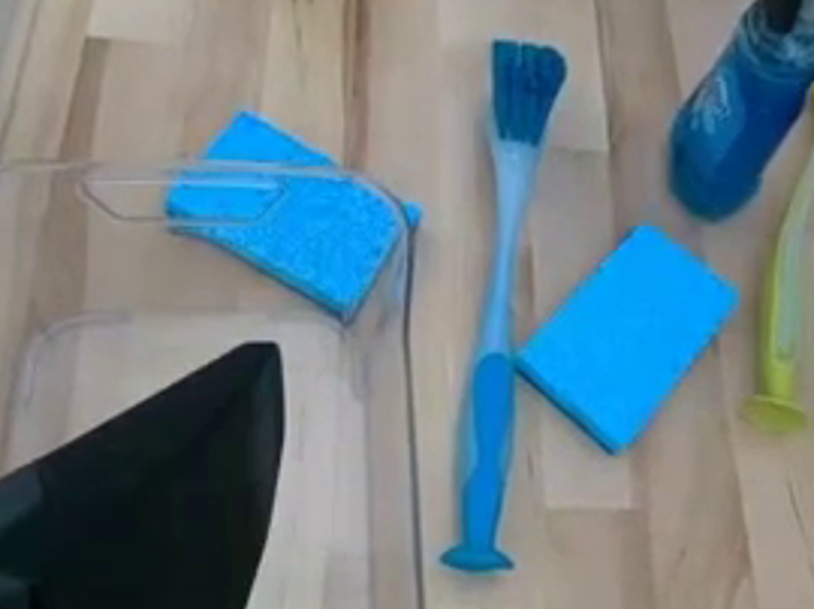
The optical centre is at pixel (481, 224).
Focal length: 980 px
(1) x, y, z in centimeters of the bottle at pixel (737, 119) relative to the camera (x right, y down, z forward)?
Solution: 11.7, -4.8, 44.8
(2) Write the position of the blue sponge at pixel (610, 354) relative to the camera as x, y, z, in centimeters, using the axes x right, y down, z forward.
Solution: 6.0, 6.0, 45.2
